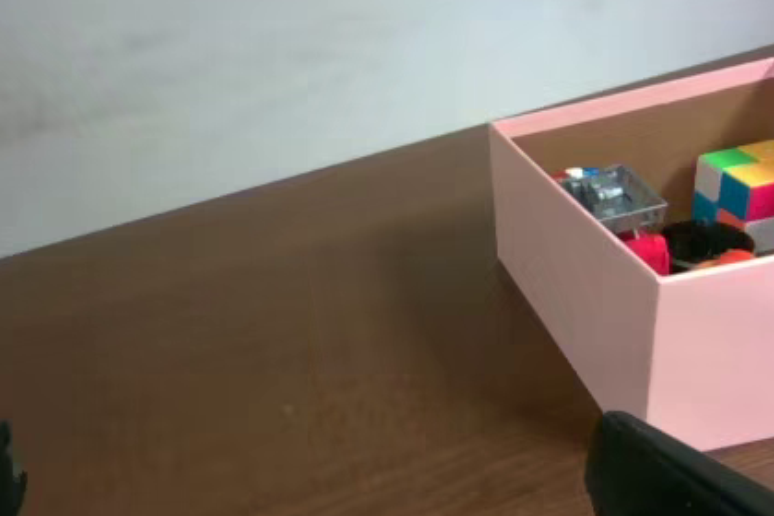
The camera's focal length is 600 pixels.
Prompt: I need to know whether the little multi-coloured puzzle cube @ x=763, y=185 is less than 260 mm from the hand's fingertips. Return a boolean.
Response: false

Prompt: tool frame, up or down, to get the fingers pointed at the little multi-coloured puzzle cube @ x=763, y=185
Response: down

